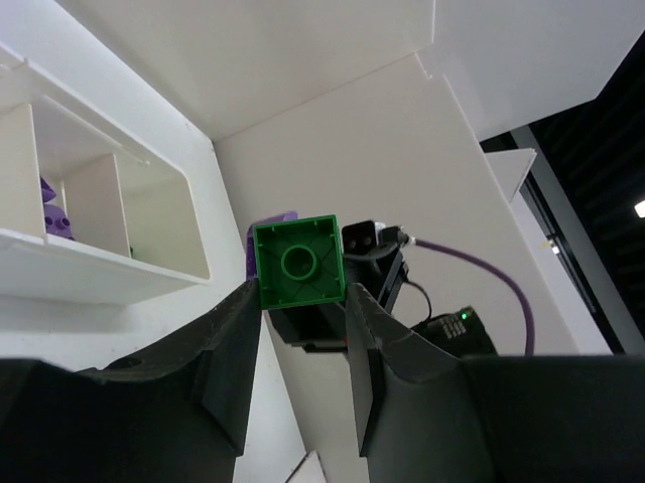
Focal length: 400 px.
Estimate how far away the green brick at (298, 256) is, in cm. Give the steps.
True size: about 3.2 cm
Edge pixels: (294, 221), (304, 304)
Apparent size = sqrt((304 - 294)^2 + (304 - 221)^2) = 84 px
Distance = focal length * true size / apparent size = 400 * 3.2 / 84 = 15.2 cm
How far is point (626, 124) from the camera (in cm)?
295.1
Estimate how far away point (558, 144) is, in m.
3.782
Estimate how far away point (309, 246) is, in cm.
15.3
